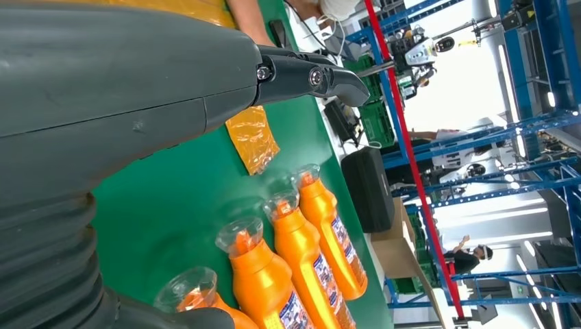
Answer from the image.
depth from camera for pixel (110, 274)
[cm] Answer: I'd say 26.6 centimetres.
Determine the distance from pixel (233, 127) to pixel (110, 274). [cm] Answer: My estimate is 27.4 centimetres.
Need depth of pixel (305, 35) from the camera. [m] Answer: Pixel (305, 35) sits about 0.857 metres away.
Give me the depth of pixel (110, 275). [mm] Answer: 266 millimetres, roughly.
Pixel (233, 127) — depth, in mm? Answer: The depth is 476 millimetres.
